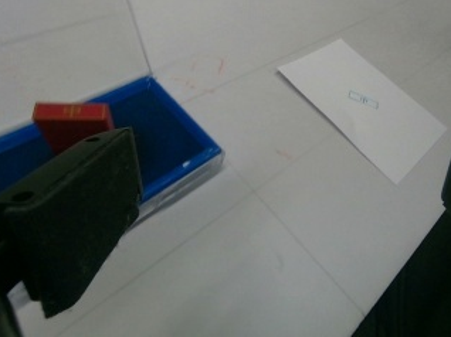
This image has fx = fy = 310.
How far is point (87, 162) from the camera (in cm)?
6.7
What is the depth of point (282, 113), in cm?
26.3
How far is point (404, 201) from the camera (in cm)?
24.6
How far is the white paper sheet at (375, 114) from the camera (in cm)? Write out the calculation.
Physical size ≈ 14.7 cm
Edge pixels: (309, 53), (421, 156)
Apparent size = √((421 - 309)² + (156 - 53)²) = 152 px
Distance = focal length × physical size / apparent size = 310 × 14.7 / 152 = 30.0 cm
